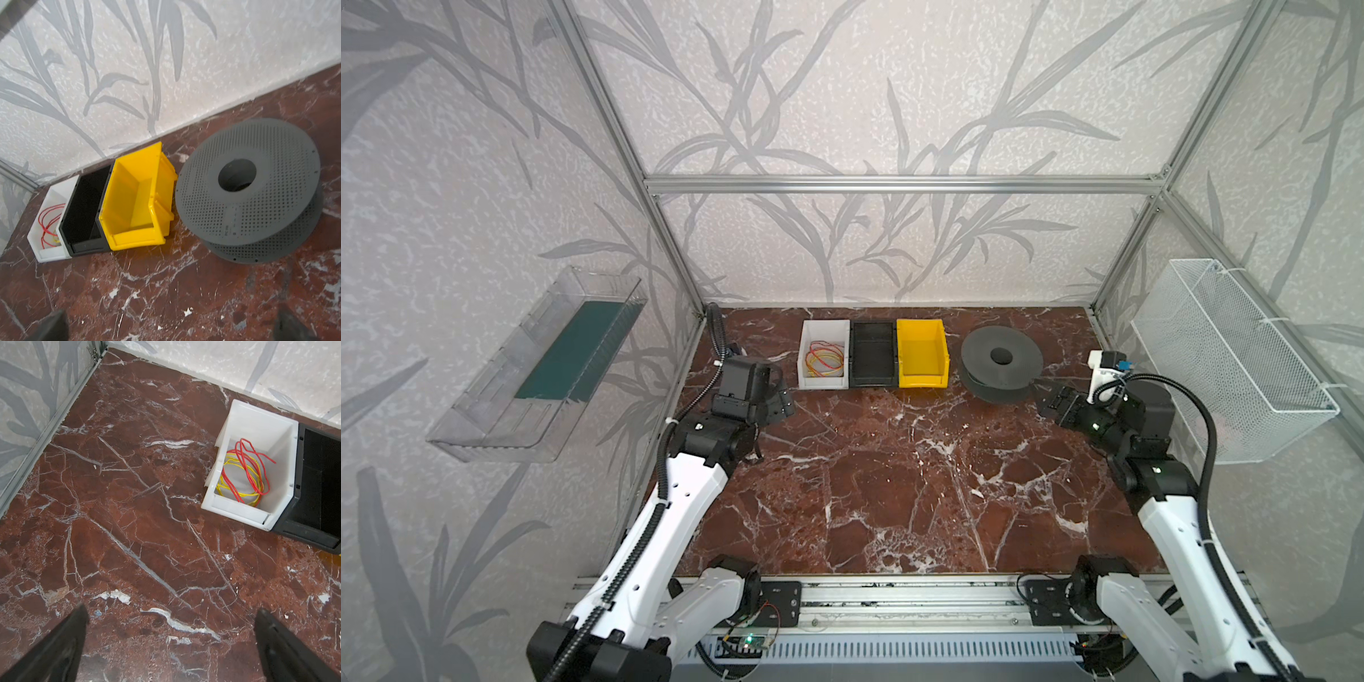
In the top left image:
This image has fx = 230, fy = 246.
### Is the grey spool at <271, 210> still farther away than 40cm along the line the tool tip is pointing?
no

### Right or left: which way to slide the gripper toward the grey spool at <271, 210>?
right

